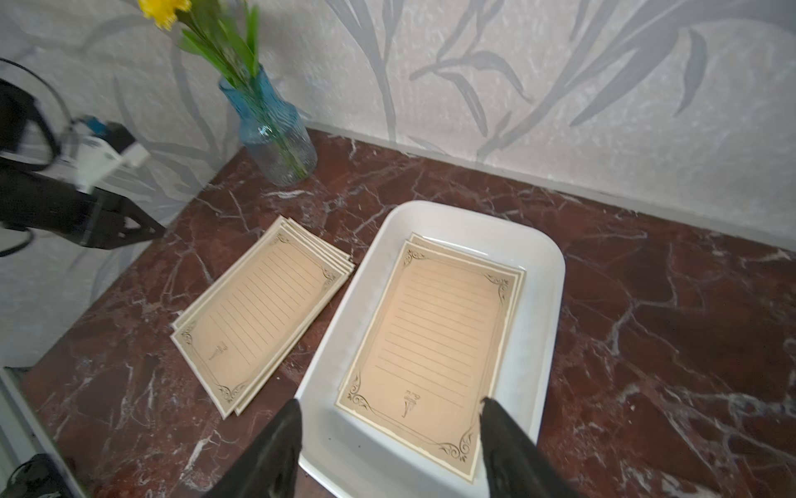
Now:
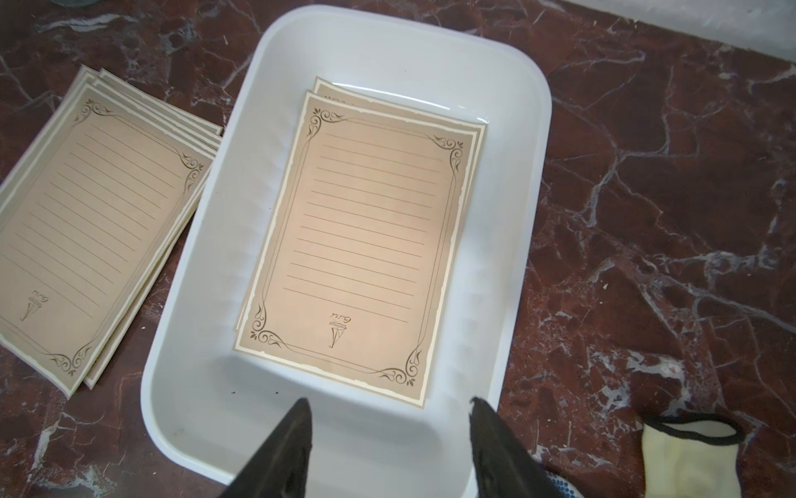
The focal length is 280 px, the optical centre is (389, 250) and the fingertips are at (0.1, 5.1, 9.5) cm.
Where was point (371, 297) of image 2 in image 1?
[436, 383]
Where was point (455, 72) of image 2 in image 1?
[502, 239]
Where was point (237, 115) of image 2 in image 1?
[370, 254]
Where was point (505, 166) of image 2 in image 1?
[538, 300]
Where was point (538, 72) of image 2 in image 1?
[555, 246]
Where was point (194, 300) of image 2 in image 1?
[324, 361]
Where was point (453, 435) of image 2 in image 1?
out of view
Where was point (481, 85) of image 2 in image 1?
[519, 248]
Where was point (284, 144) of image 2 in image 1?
[387, 270]
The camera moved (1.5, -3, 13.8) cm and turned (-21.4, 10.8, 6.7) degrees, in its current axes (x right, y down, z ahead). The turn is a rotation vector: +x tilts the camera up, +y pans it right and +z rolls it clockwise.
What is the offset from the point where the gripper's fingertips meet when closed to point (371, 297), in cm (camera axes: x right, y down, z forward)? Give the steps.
Match in image 1: (436, 383)
Lens distortion: small, but non-square pixels can throw off triangulation
Estimated depth ~ 27.1 cm
Right of the camera ~ -1.7 cm
Down from the camera ~ 4.3 cm
From the fingertips = (right, down, depth) - fingertips = (-1.7, 4.3, 27.1) - (0.1, 5.1, 9.5) = (-1.8, -0.8, 17.6) cm
Between the fingers? no
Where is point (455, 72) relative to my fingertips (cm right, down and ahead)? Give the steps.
Match in image 1: (502, 239)
Lens distortion: small, but non-square pixels can throw off triangulation
Estimated depth ~ 25.3 cm
Right of the camera ~ 6.1 cm
Down from the camera ~ -15.1 cm
From the fingertips = (right, down, depth) - fingertips = (6.1, -15.1, 25.3) - (0.1, 5.1, 9.5) = (6.0, -20.2, 15.8) cm
Between the fingers? no
